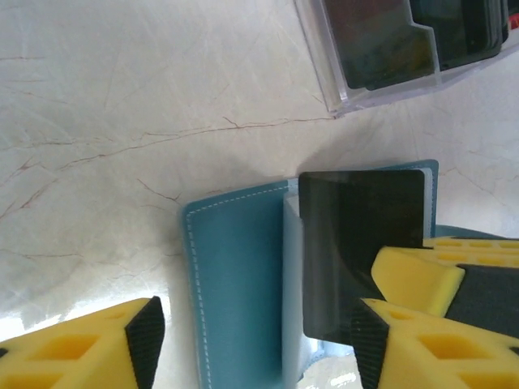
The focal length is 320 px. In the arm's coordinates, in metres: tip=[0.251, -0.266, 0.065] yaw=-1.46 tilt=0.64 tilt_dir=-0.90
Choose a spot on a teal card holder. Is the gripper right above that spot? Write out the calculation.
Teal card holder: pixel (236, 276)
Going straight down, the gripper lands at: (197, 268)
Error right in the picture ≈ 0.017 m
Error up in the picture ≈ -0.007 m
Picture right, in the arm's axes = (cos(yaw), sin(yaw)) = (cos(-1.46), sin(-1.46)) = (0.111, -0.994)
Picture up, in the arm's axes = (-sin(yaw), cos(yaw)) = (0.994, 0.111)
Move = error right × picture right + error up × picture up = 0.017 × (0.111, -0.994) + (-0.007) × (0.994, 0.111) = (-0.005, -0.018) m
New position = tip + move = (0.251, -0.266) + (-0.005, -0.018) = (0.246, -0.284) m
Length of the move = √((-0.005)² + (-0.018)²) = 0.019 m
Lined up (within 0.02 m)? 0.019 < 0.02, so yes
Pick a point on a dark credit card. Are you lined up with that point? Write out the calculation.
Dark credit card: pixel (361, 244)
Going straight down, the gripper lands at: (197, 268)
Error right in the picture ≈ 0.069 m
Error up in the picture ≈ 0.005 m
Picture right, in the arm's axes = (cos(yaw), sin(yaw)) = (cos(-1.46), sin(-1.46)) = (0.111, -0.994)
Picture up, in the arm's axes = (-sin(yaw), cos(yaw)) = (0.994, 0.111)
Move = error right × picture right + error up × picture up = 0.069 × (0.111, -0.994) + 0.005 × (0.994, 0.111) = (0.013, -0.068) m
New position = tip + move = (0.251, -0.266) + (0.013, -0.068) = (0.264, -0.334) m
Length of the move = √(0.013² + (-0.068)²) = 0.069 m
Lined up (within 0.02 m)? 0.069 ≥ 0.02, so no
